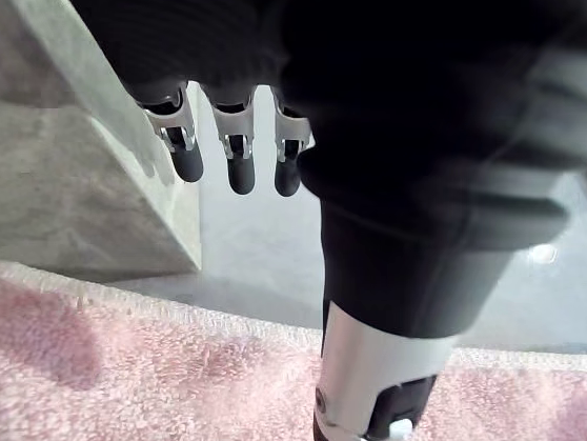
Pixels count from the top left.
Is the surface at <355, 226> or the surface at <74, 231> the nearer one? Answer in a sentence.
It looks like the surface at <355, 226> is nearer.
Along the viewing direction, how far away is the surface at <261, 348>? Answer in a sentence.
The surface at <261, 348> sits about 22.0 cm away.
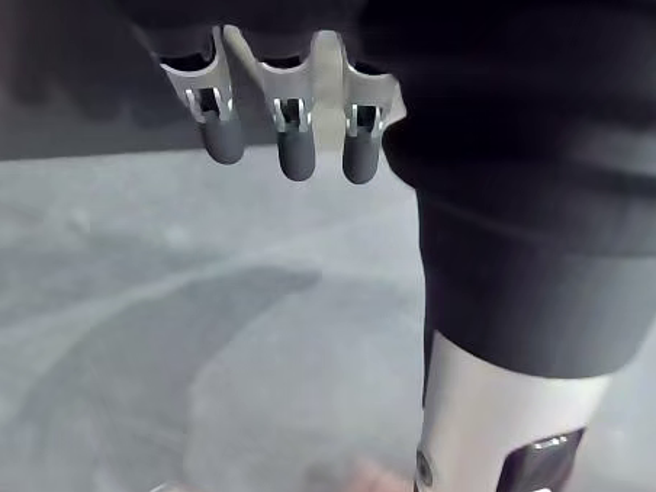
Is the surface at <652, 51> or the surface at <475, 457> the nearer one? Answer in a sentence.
It looks like the surface at <652, 51> is nearer.
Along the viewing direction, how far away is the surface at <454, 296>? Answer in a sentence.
The surface at <454, 296> sits about 7.1 cm away.
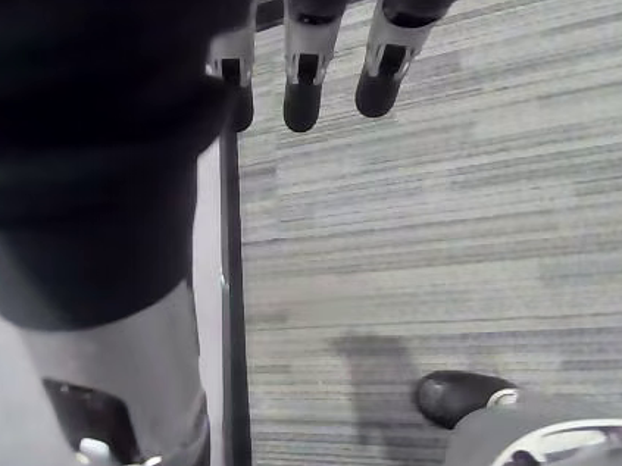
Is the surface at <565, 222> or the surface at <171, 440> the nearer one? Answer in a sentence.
It looks like the surface at <171, 440> is nearer.
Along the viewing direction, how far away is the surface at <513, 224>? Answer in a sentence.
The surface at <513, 224> sits about 64.2 cm away.
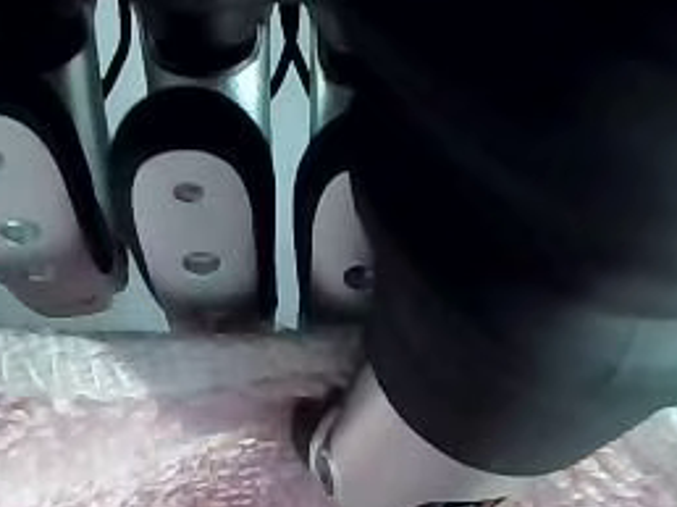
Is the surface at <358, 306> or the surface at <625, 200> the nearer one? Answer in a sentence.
It looks like the surface at <625, 200> is nearer.
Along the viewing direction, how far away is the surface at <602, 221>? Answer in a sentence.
The surface at <602, 221> sits about 6.2 cm away.
